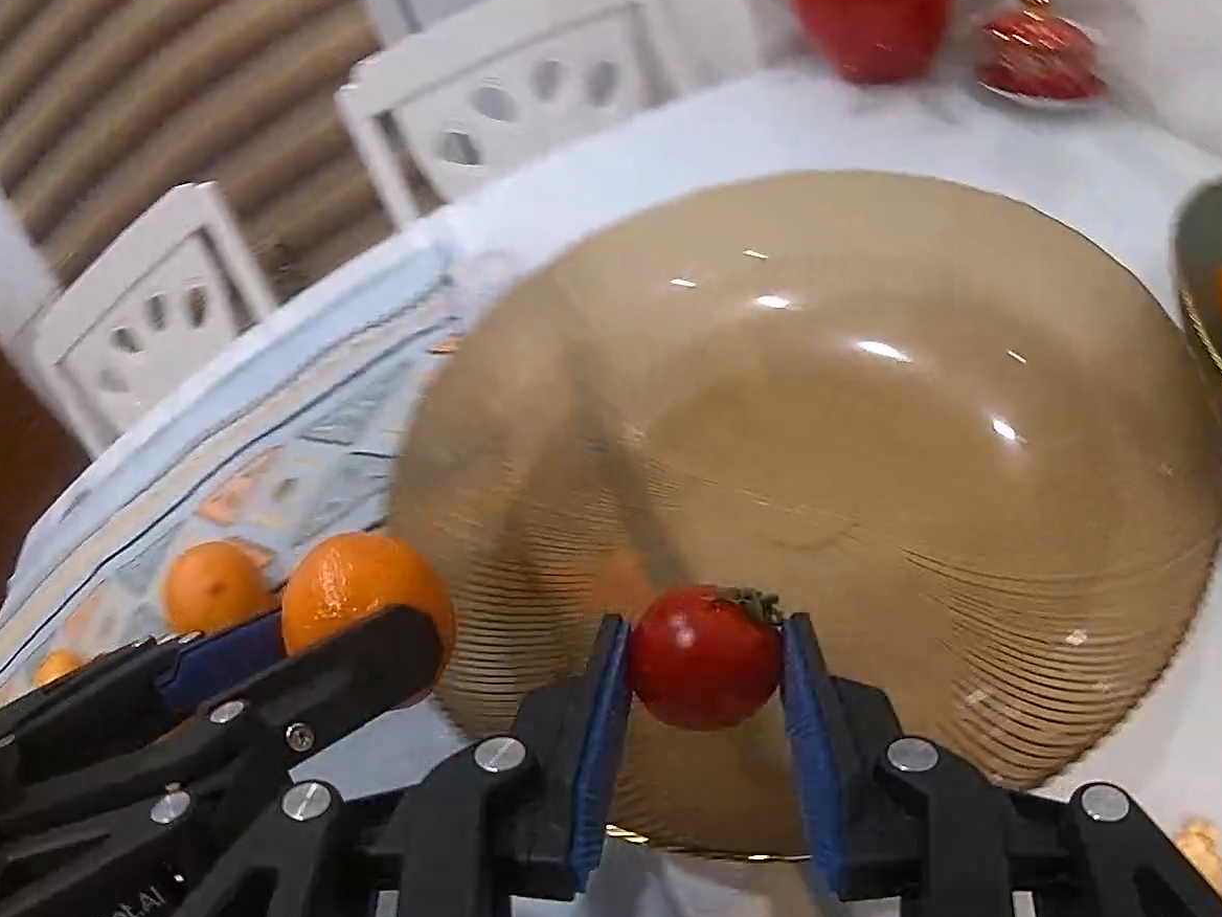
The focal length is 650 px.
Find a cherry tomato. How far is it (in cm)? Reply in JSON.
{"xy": [703, 660], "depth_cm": 10.9}
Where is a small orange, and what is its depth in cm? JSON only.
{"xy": [355, 575], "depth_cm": 12.4}
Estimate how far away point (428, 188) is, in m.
0.615
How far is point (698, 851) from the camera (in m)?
0.113
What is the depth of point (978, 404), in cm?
24.5
